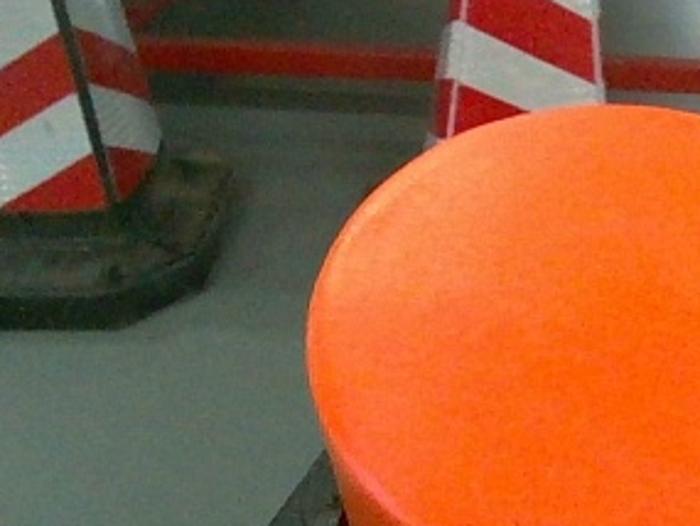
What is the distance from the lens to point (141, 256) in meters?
1.16

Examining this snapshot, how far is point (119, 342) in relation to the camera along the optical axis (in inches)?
44.63

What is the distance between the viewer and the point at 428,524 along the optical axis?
61mm

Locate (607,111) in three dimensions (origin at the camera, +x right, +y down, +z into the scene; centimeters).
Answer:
(2.0, -1.2, 7.7)

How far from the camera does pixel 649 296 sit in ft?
0.22

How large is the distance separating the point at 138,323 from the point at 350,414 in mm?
1117

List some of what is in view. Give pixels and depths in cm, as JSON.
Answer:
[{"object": "capacitor", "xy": [632, 377], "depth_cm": 6.3}]

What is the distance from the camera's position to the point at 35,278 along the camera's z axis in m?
1.14

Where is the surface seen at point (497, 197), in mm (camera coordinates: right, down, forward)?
(11, -5, 73)

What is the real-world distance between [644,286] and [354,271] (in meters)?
0.02

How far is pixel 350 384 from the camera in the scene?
0.07m

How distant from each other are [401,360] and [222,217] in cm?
121.3

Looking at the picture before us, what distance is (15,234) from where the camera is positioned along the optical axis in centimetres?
117.4

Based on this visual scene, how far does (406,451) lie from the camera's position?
6.4cm
